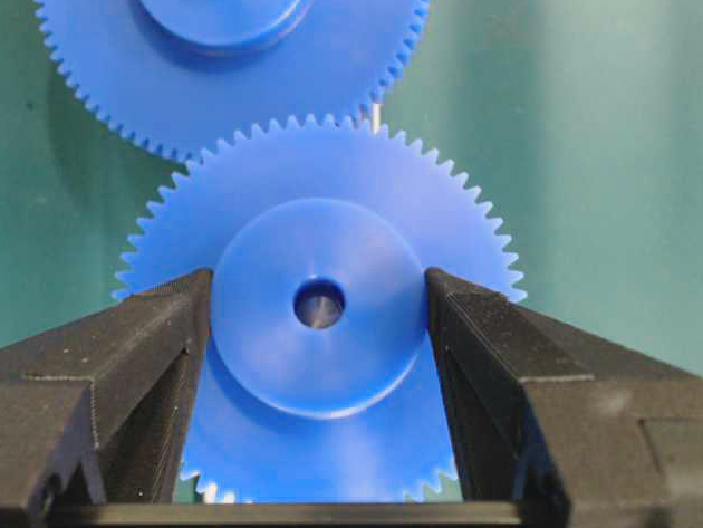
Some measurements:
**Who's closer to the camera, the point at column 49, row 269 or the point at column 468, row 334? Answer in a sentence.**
The point at column 468, row 334 is in front.

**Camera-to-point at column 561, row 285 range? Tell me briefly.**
Close to 24.4 cm.

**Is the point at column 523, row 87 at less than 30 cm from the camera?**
yes

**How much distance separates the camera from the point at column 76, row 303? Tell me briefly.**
Approximately 24.6 cm.

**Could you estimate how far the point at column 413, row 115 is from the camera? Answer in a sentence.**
The depth is 24.5 cm.

